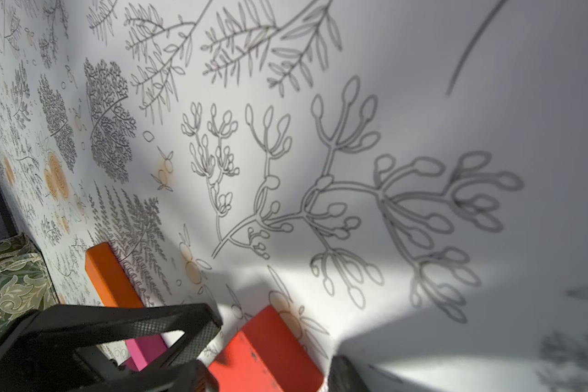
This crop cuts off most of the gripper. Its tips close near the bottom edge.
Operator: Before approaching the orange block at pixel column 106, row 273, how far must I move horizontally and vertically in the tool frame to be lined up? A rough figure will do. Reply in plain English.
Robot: To center the orange block at pixel column 106, row 273 on the tool axis, the gripper moves 4 inches left and 2 inches down.
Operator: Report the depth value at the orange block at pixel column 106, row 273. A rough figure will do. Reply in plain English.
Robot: Measured from the camera, the orange block at pixel column 106, row 273 is 8 inches away.
